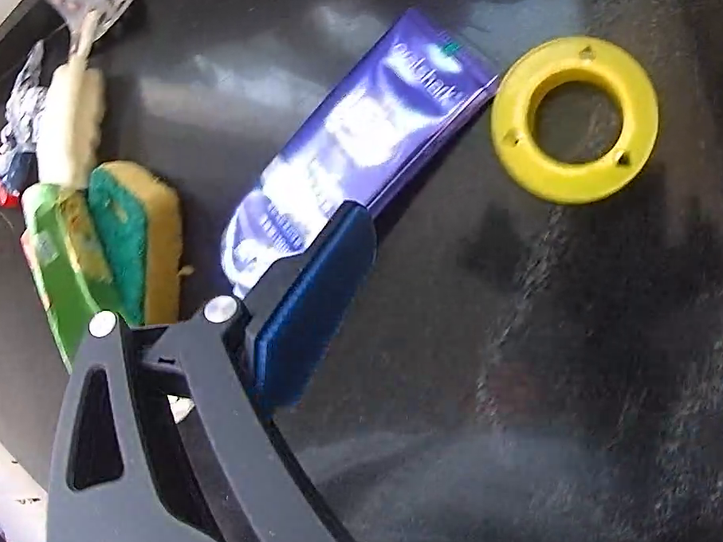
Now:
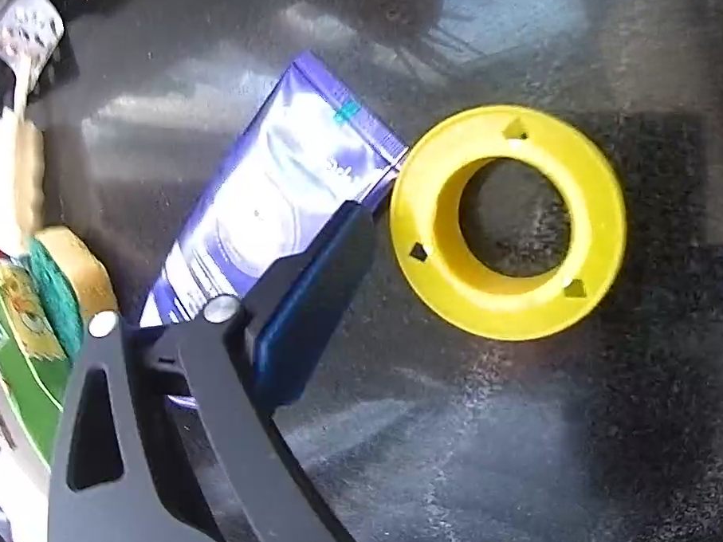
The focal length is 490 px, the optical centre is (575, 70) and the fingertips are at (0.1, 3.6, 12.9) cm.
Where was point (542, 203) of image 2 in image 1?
[596, 115]
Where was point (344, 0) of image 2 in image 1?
out of view
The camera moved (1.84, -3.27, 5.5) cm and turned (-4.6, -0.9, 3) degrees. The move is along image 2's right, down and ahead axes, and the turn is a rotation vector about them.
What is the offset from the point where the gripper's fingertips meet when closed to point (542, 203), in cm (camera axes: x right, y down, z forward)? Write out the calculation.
Same point in image 1: (596, 115)
Lens distortion: small
With the camera's turn undone = (596, 115) rotated by (4.6, 0.9, -3) degrees = (605, 74)
Disparity in y = 74 - 203 = -129 px
Pixels from centre = 74 - 70 = 4 px
Depth = (focal length * move down - pixels from centre * move ahead) / disparity = (490 * (-3.27) - 4 * 5.5) / (-129) = (-1602.3 - 22) / (-129) = -1624.3 / (-129) = 12.6 cm
Right of the camera = (x - centre x) * depth / focal length = (542 - 575) * 12.6 / 490 = -0.8 cm
Down from the camera = (y - centre y) * depth / focal length = (203 - 70) * 12.6 / 490 = 3.4 cm
From the fingertips = (right, down, depth) - fingertips = (-0.8, 3.4, 12.6) - (0.1, 3.6, 12.9) = (-0.9, -0.2, -0.3) cm
Between the fingers? yes
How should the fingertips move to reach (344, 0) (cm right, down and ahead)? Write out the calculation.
Same point in image 1: out of view, so can't triangulate
Depth by eye ~ 13.8 cm
Right of the camera ~ -7.1 cm
Down from the camera ~ -2.2 cm
From the fingertips = (right, down, depth) - fingertips = (-7.1, -2.2, 13.8) - (0.1, 3.6, 12.9) = (-7.2, -5.8, 0.9) cm
Between the fingers? no
